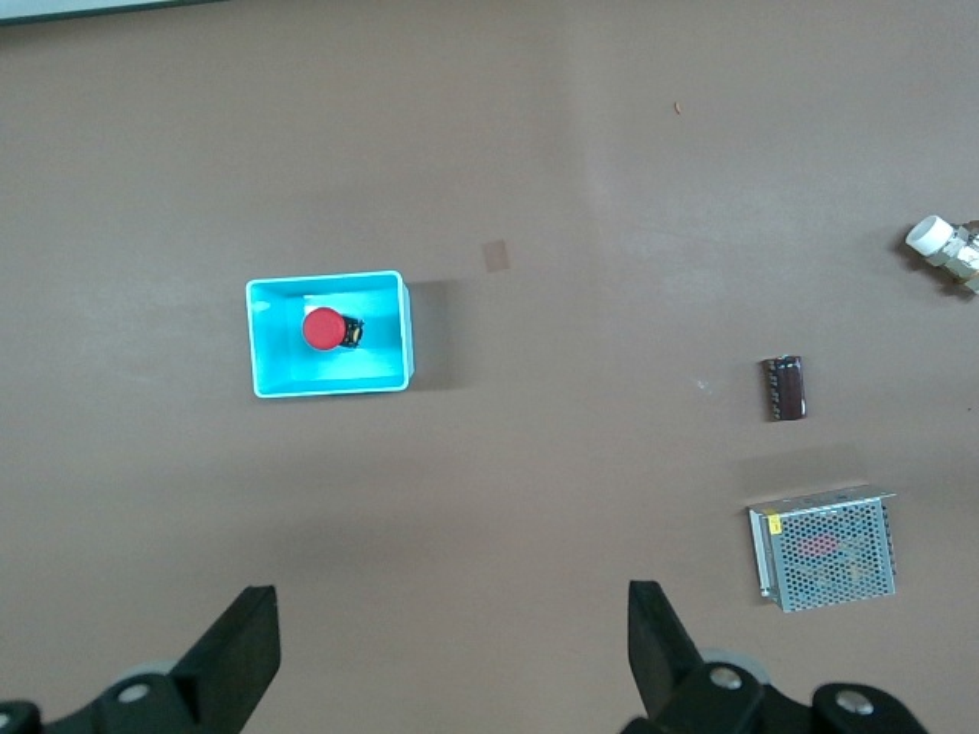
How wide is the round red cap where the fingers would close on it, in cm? Approximately 3.7 centimeters.
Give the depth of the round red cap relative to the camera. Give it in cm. That's 52.9 centimeters.
